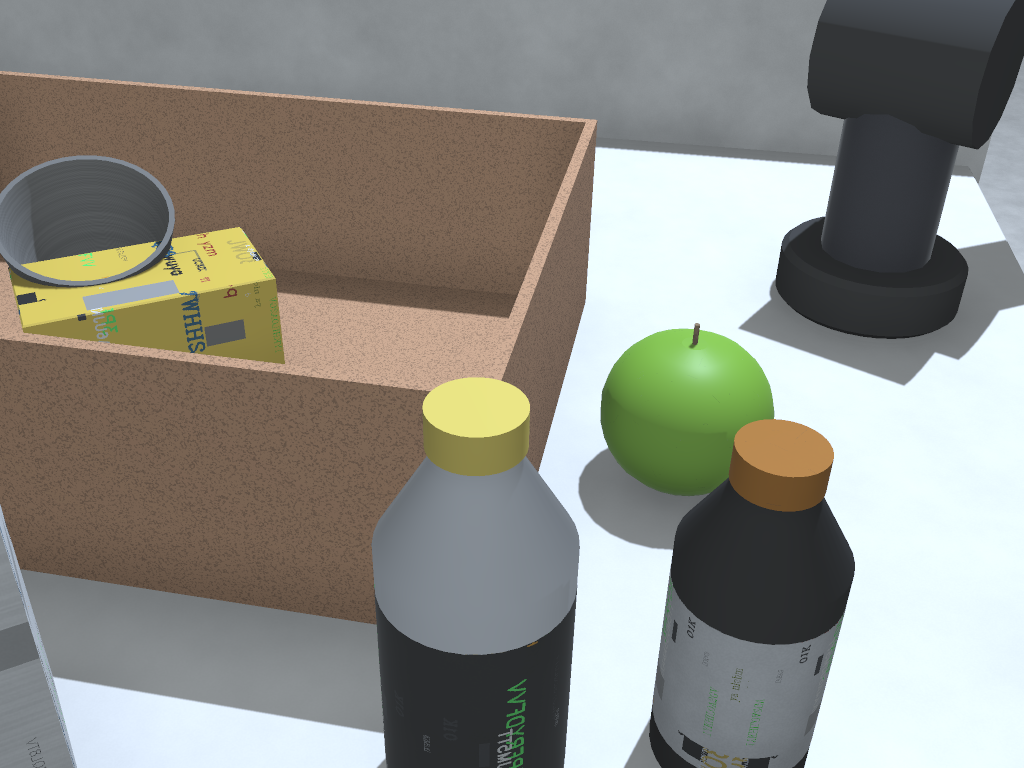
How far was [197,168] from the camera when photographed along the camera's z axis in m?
0.682

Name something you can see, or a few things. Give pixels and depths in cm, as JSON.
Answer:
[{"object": "bottle", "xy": [475, 593], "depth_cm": 29.8}]

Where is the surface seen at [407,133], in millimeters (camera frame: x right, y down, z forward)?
(-63, -150, 643)

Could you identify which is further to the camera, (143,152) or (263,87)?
(263,87)

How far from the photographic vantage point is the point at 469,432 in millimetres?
288

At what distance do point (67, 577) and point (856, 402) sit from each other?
0.413 metres

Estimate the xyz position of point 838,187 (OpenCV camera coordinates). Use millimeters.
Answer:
(199, -120, 653)

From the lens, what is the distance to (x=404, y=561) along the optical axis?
12.02 inches

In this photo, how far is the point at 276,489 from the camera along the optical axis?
41.7 cm

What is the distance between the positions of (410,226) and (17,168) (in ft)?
0.879

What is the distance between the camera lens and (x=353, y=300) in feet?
2.221

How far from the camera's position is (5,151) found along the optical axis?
0.702 m

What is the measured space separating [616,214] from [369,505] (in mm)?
450

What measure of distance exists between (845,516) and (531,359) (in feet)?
0.578

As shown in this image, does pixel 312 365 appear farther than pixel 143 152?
No

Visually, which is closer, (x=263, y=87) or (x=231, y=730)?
(x=231, y=730)

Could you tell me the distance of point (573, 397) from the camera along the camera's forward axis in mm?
594

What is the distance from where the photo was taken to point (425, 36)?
3.026 feet
